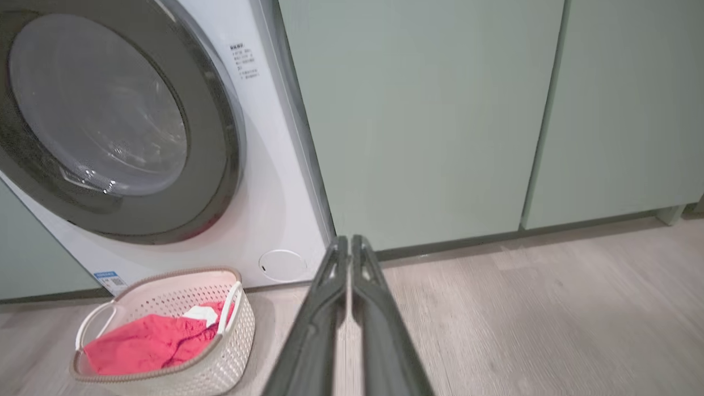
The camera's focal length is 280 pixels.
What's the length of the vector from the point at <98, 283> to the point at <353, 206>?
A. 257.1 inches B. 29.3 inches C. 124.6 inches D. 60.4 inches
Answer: B
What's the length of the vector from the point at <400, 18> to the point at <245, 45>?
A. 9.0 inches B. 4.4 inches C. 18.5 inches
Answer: A
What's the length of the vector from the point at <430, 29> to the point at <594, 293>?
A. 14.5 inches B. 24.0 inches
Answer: B
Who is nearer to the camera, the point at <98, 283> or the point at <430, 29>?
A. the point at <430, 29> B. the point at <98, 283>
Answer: A
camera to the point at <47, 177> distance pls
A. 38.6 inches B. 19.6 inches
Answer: B
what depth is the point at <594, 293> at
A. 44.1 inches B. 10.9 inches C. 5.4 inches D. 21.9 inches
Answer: D
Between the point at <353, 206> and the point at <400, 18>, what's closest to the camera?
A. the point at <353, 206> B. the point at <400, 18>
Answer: B
